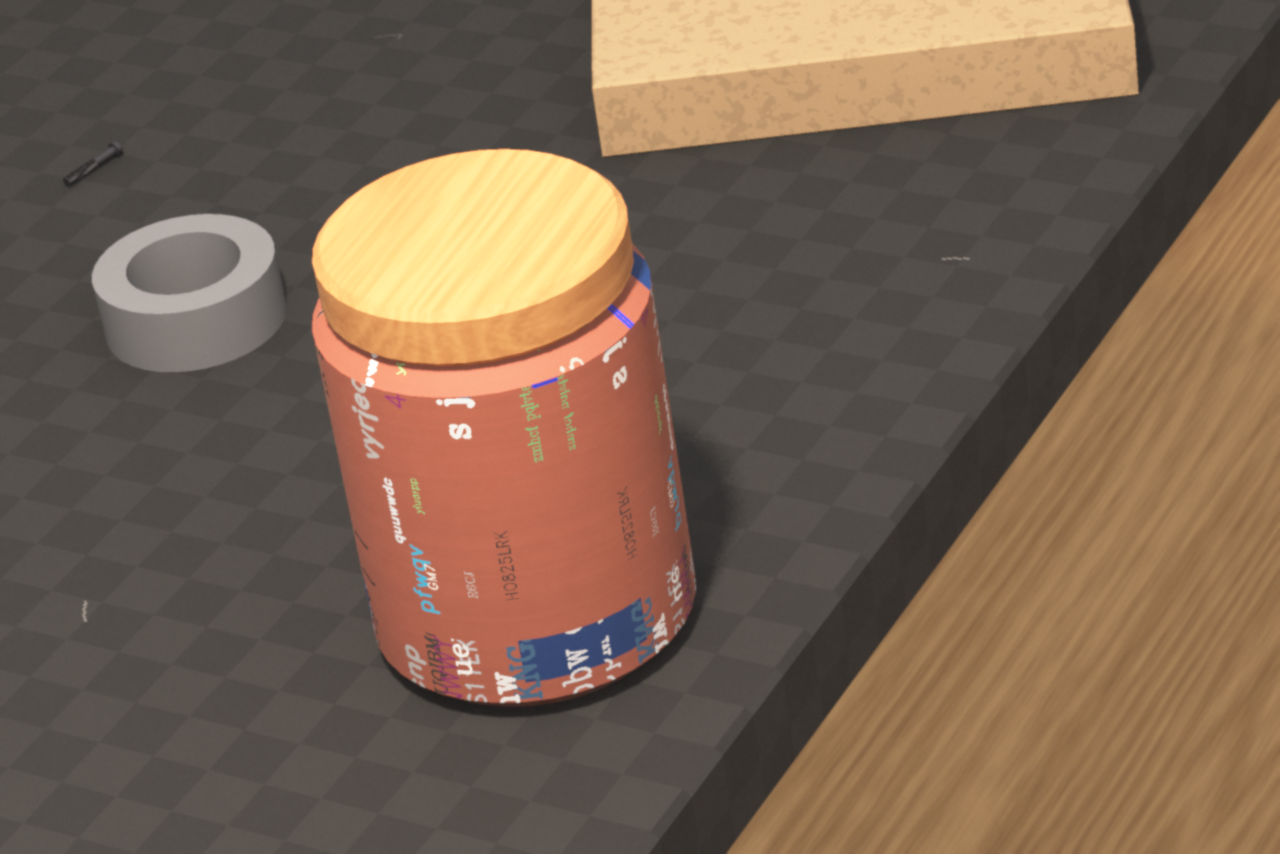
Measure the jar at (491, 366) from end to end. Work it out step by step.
True span ≈ 13.1 cm
Edges: (456, 154), (548, 703)
Span in pixels = √((548 - 456)² + (703 - 154)²) = 557 px
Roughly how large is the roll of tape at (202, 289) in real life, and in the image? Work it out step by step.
True span ≈ 5.0 cm
Edges: (100, 314), (279, 271)
Span in pixels = √((279 - 100)² + (314 - 271)²) = 184 px
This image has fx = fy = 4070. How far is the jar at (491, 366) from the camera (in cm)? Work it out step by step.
Depth = focal length · true span / span in pixels = 4070 · 13.1 / 557 = 95.7 cm
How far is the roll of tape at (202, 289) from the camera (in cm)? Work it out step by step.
Depth = focal length · true span / span in pixels = 4070 · 5.0 / 184 = 110.6 cm
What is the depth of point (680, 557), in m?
0.970
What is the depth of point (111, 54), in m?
1.266
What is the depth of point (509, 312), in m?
0.903
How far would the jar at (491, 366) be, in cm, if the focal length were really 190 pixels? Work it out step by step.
Depth = focal length · true span / span in pixels = 190 · 13.1 / 557 = 4.5 cm
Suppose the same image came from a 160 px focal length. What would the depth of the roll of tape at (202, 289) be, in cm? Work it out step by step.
Depth = focal length · true span / span in pixels = 160 · 5.0 / 184 = 4.3 cm
